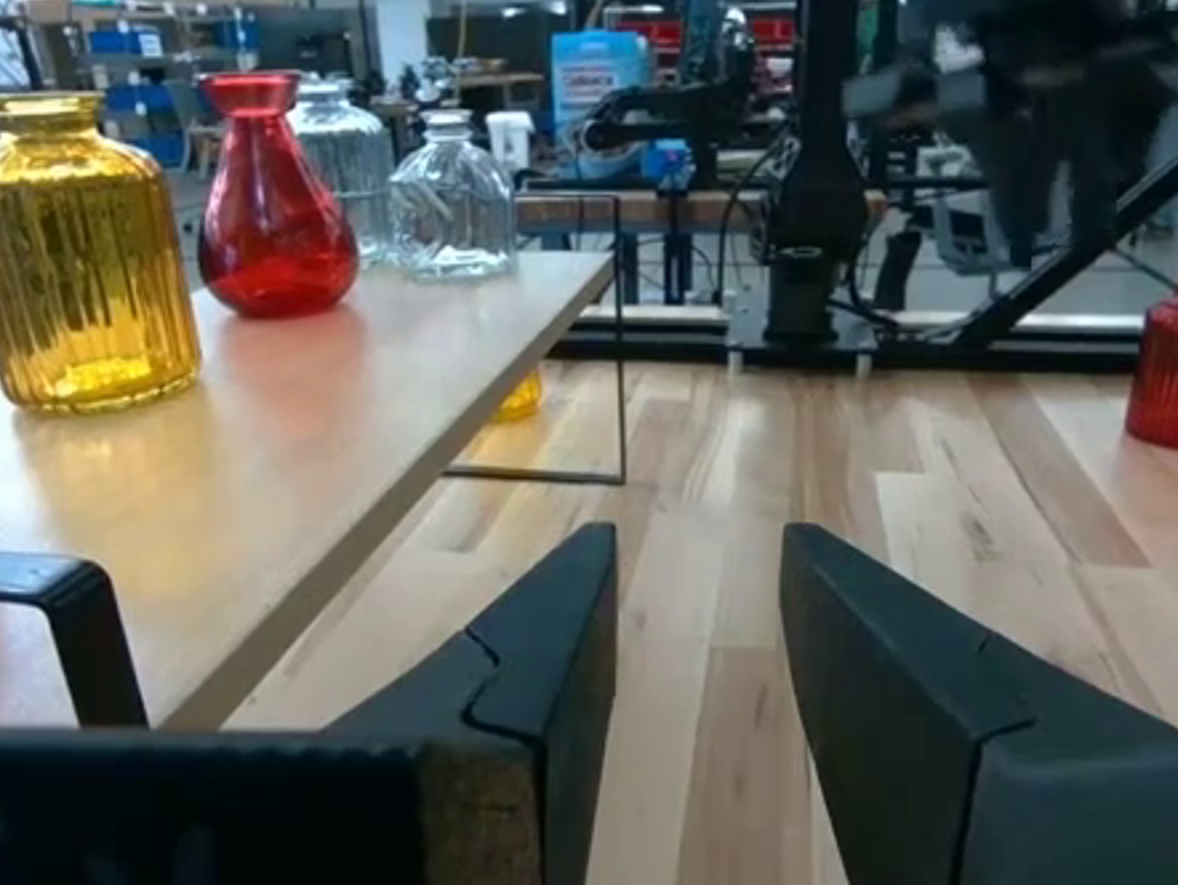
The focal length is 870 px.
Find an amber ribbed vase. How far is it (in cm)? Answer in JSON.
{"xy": [59, 201], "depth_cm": 24.8}
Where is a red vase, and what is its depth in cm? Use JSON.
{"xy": [281, 254], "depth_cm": 36.7}
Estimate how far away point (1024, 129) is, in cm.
36.1
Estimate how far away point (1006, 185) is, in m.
0.371
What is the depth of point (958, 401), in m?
0.664
